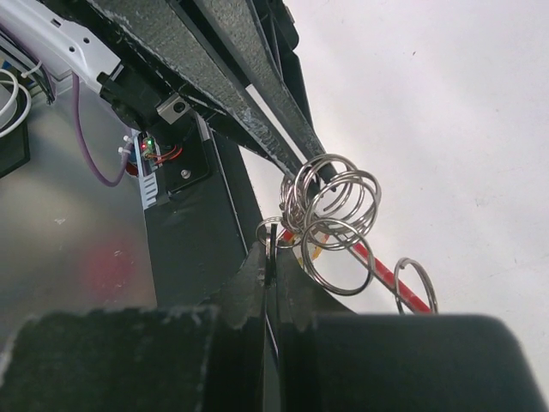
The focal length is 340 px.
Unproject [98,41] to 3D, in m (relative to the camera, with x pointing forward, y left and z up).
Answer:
(0.361, 0.193, 0.184)

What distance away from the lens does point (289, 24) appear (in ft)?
0.507

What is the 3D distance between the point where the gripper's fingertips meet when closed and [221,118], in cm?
6.5

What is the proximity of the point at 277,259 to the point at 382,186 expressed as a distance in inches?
11.90

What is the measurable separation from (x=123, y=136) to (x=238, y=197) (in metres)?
0.261

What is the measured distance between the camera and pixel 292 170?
11.9 centimetres

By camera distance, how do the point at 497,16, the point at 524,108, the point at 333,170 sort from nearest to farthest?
the point at 333,170, the point at 524,108, the point at 497,16

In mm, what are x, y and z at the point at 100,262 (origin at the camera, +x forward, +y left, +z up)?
(475, 250, -74)

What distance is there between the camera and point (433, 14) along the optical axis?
1.527ft

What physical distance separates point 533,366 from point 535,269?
0.087 m

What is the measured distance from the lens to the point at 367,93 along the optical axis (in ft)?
1.469

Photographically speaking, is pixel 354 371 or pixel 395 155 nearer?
pixel 354 371

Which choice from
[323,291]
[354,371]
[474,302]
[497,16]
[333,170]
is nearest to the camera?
[354,371]

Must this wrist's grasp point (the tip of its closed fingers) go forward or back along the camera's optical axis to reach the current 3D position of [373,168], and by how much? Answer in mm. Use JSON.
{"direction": "forward", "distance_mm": 255}

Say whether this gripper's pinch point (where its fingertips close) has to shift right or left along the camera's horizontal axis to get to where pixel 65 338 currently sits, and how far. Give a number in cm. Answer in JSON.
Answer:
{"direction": "left", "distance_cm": 1.9}

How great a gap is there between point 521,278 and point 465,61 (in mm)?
275

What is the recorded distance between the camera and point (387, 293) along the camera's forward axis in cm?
34.7

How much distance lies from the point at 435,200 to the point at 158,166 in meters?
0.389

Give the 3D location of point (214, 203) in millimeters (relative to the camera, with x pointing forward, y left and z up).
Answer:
(452, 83, 9)

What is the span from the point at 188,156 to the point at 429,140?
32.5 centimetres

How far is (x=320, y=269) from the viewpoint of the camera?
0.377 metres

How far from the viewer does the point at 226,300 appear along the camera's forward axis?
0.083 meters

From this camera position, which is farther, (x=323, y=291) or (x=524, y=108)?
(x=524, y=108)

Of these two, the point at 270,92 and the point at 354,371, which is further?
the point at 270,92

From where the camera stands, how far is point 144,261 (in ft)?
1.485

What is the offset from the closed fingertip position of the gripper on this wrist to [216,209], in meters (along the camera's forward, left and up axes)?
(0.299, 0.078, 0.019)

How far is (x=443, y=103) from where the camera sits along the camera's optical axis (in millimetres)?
408
